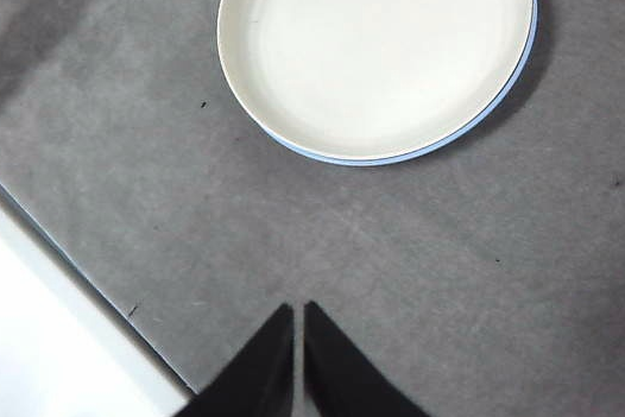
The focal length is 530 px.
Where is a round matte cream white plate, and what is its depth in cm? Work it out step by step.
Pixel: (377, 26)
Edge pixels: (218, 36), (532, 36)
Size in the image = 532 - 218 = 314 px
Real size ≈ 20.5 cm
Distance from the camera = focal length · real size / size in the image = 530 · 20.5 / 314 = 34.6 cm
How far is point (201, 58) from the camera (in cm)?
41.9
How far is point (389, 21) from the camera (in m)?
0.370
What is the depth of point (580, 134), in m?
0.315
